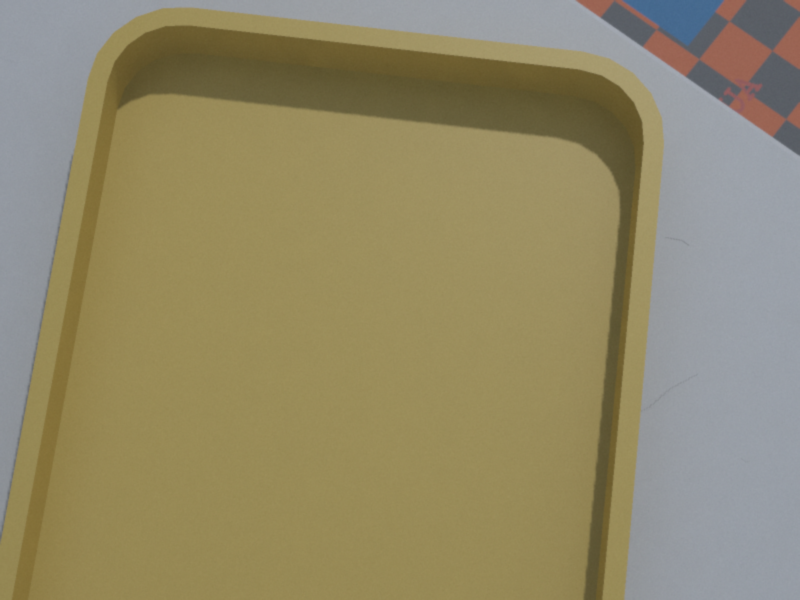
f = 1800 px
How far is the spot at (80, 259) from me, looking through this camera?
41.5 cm
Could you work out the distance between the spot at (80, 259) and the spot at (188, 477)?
5.6 cm
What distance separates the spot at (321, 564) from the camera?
40.5 cm
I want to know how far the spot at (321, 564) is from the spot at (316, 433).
3.0 cm
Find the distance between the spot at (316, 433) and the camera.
41.4 cm
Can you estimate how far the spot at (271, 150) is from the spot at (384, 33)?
3.9 cm
